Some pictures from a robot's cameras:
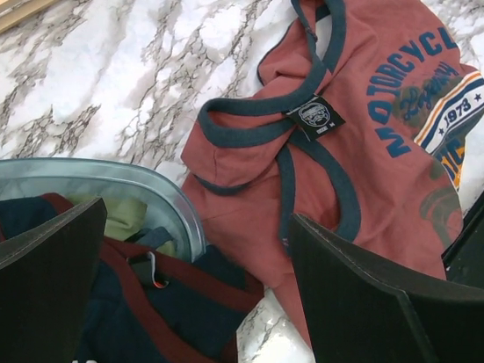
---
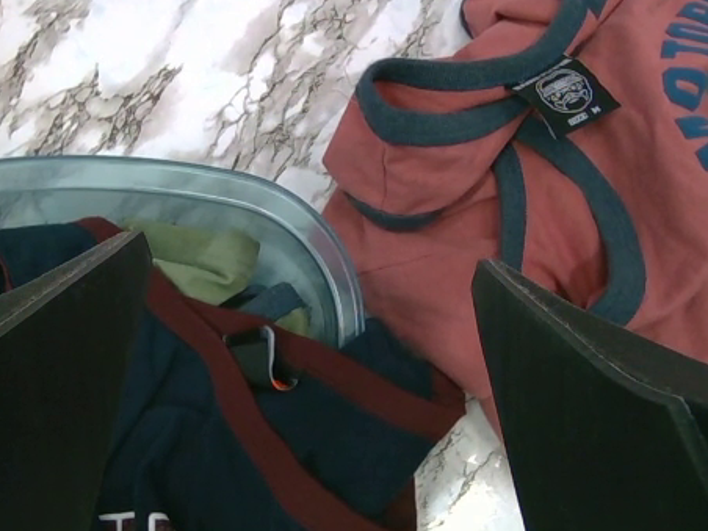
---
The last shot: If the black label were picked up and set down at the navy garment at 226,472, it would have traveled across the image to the left.
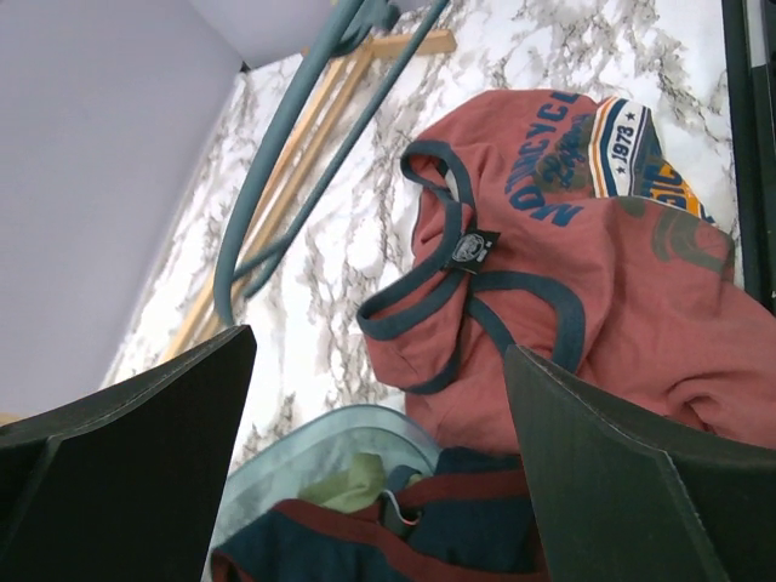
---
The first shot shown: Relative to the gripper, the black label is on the right.
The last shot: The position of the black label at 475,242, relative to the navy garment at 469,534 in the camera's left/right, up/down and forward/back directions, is 1.9 centimetres to the right, 17.2 centimetres up and 9.2 centimetres forward.
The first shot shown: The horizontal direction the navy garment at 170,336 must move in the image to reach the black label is right.
